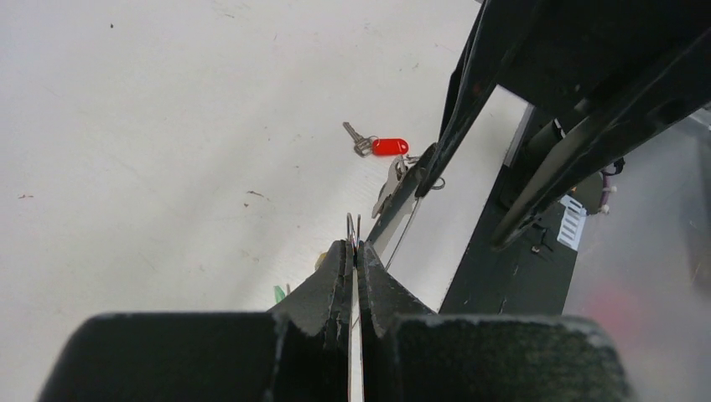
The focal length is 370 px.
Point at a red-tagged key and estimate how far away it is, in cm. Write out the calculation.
Location: (388, 146)
Opposite edges: (372, 146), (408, 146)
Size in the image = 408 - 372 = 36 px
Actual size ≈ 4.6 cm
Depth = focal length × actual size / size in the image = 370 × 4.6 / 36 = 47.3 cm
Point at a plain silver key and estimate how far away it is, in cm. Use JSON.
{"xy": [364, 142], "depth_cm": 43.5}
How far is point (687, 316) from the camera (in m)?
0.436
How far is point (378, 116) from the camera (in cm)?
45.6
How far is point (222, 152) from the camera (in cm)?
39.4
